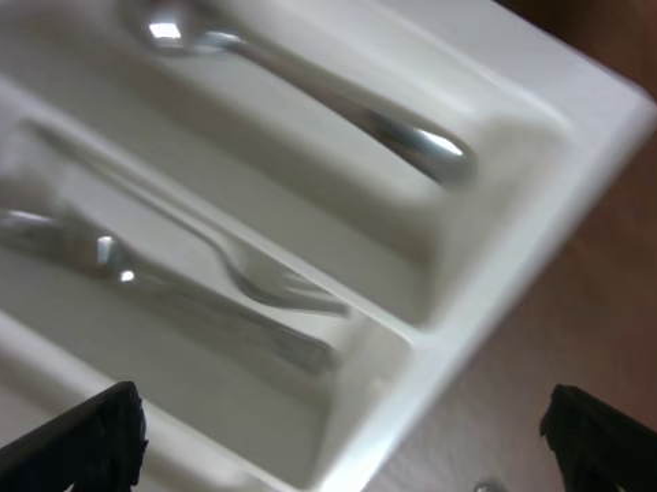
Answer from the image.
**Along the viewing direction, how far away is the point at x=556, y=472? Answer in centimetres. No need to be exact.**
It's 24 centimetres away.

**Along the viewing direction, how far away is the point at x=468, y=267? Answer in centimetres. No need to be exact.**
It's 18 centimetres away.

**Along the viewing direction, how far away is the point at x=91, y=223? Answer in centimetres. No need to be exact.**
It's 25 centimetres away.

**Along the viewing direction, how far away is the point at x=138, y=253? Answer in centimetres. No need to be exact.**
It's 25 centimetres away.

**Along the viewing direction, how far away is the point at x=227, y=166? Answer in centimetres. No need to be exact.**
It's 22 centimetres away.

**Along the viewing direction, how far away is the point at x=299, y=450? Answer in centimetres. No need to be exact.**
It's 23 centimetres away.

